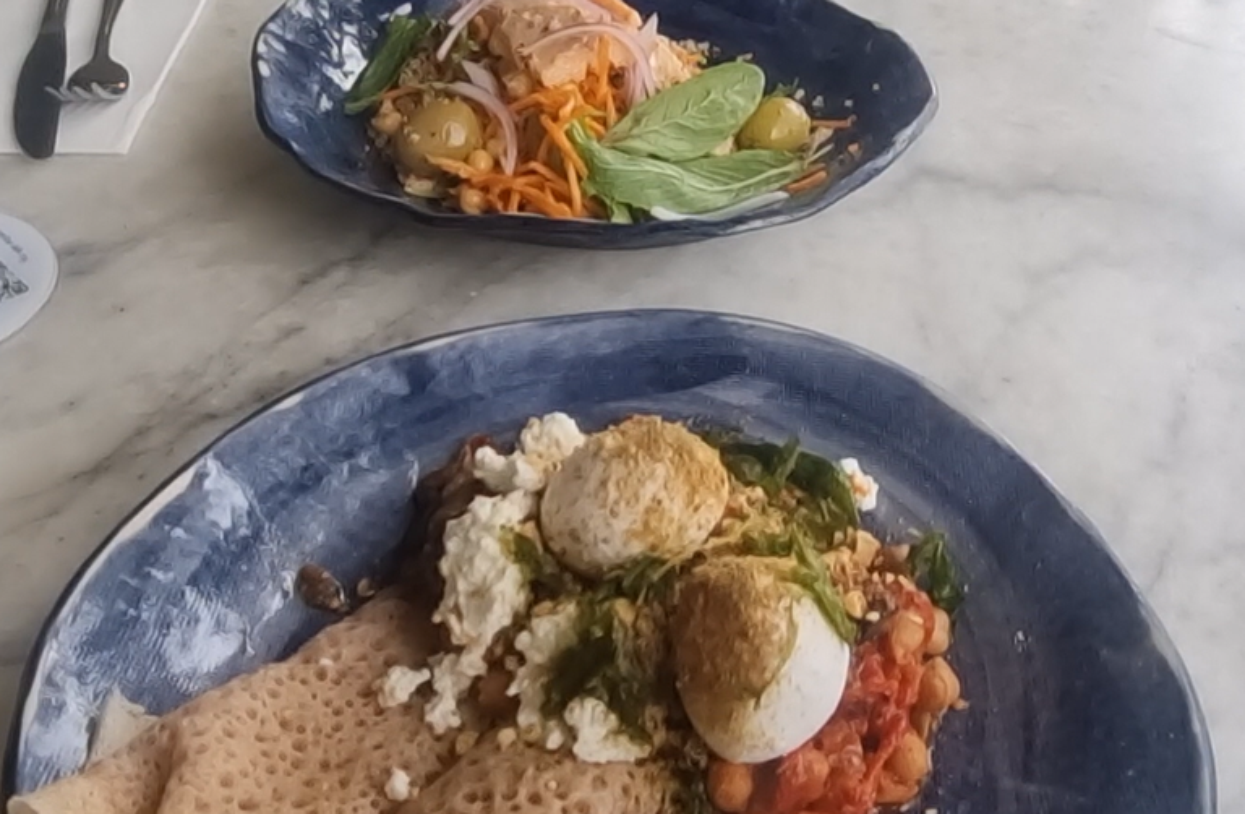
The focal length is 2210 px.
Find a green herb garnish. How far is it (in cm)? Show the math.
Location: (683, 175)
Edge pixels: (589, 172), (798, 177)
Size in pixels = √((798 − 589)² + (177 − 172)²) = 209 px
Physical size ≈ 6.8 cm
Depth = focal length × physical size / size in pixels = 2210 × 6.8 / 209 = 71.9 cm
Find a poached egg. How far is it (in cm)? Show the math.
Location: (754, 659)
Edge pixels: (722, 558), (783, 754)
Size in pixels = √((783 − 722)² + (754 − 558)²) = 205 px
Physical size ≈ 5.2 cm
Depth = focal length × physical size / size in pixels = 2210 × 5.2 / 205 = 56.1 cm
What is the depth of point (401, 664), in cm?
59.9
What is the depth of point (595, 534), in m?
0.580
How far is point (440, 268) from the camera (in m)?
0.730
